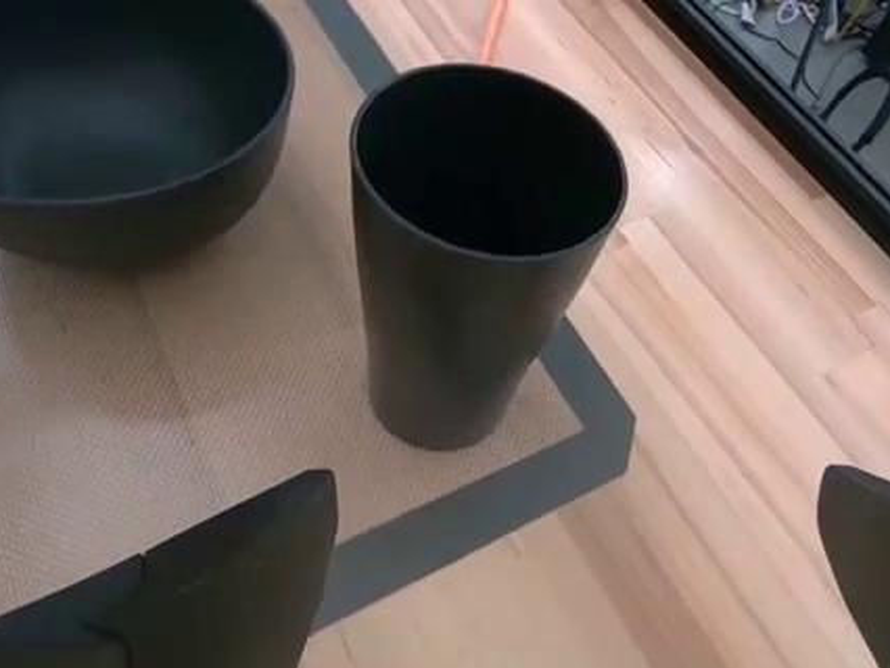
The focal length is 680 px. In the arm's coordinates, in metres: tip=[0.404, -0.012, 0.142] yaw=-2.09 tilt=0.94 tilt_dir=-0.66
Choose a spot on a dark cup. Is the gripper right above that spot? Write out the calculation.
Dark cup: at (489, 174)
Spot straight below the gripper: (469, 666)
Gap right in the image ≈ -0.011 m (as if seen from straight overhead; perspective puts the point's pixel right of the landing spot)
Gap up in the image ≈ 0.139 m
Image right, in the arm's axes = (cos(yaw), sin(yaw)) = (cos(-2.09), sin(-2.09)) = (-0.496, -0.868)
Image up, in the arm's axes = (-sin(yaw), cos(yaw)) = (0.868, -0.496)
Move = gap right * image right + gap up * image up = -0.011 * (-0.496, -0.868) + 0.139 * (0.868, -0.496) = (0.126, -0.059) m
New position = tip + move = (0.404, -0.012) + (0.126, -0.059) = (0.530, -0.071) m
Distance to move = sqrt(0.126^2 + (-0.059)^2) = 0.139 m
Lined up (within 0.02 m)? 0.139 >= 0.02, so no
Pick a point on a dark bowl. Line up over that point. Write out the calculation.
Dark bowl: at (72, 117)
Spot straight below the gripper: (469, 666)
Gap right in the image ≈ -0.191 m
Gap up in the image ≈ 0.216 m
Image right, in the arm's axes = (cos(yaw), sin(yaw)) = (cos(-2.09), sin(-2.09)) = (-0.496, -0.868)
Image up, in the arm's axes = (-sin(yaw), cos(yaw)) = (0.868, -0.496)
Move = gap right * image right + gap up * image up = -0.191 * (-0.496, -0.868) + 0.216 * (0.868, -0.496) = (0.282, 0.059) m
New position = tip + move = (0.404, -0.012) + (0.282, 0.059) = (0.686, 0.047) m
Distance to move = sqrt(0.282^2 + 0.059^2) = 0.288 m
Already lined up (within 0.02 m)? 0.288 >= 0.02, so no
